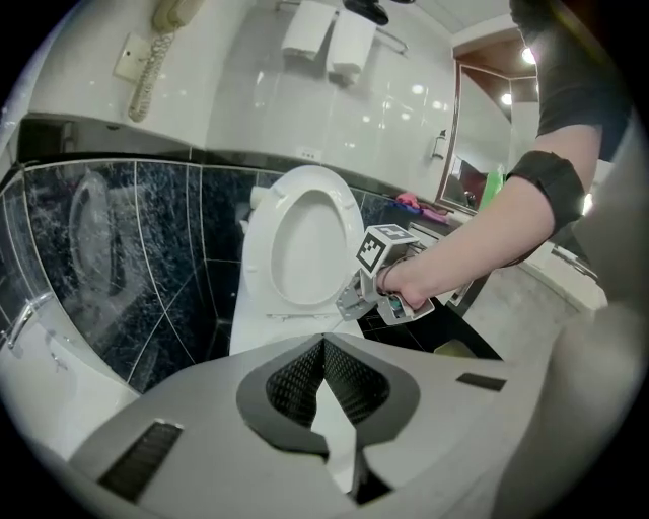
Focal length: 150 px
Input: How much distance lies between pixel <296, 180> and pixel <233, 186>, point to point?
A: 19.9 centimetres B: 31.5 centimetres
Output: B
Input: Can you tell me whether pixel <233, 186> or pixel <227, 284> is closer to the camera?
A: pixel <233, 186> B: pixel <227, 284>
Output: A
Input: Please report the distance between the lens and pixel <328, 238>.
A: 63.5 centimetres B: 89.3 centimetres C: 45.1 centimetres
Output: C
